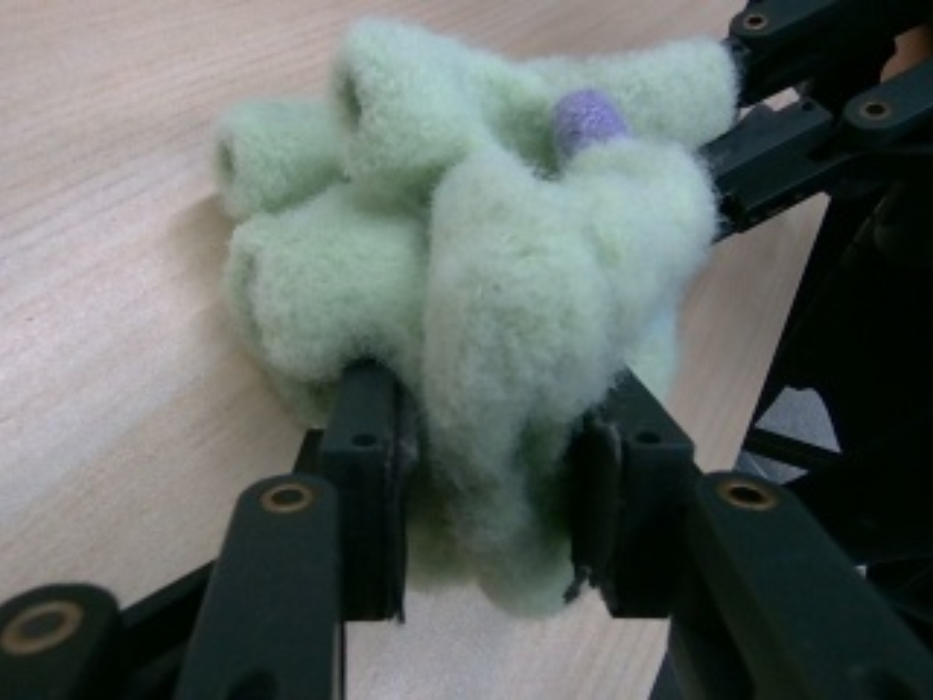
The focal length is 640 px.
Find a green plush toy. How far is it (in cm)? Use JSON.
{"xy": [470, 205], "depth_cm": 7.9}
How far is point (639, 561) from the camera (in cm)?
7.2
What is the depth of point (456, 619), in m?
0.116
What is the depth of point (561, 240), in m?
0.073
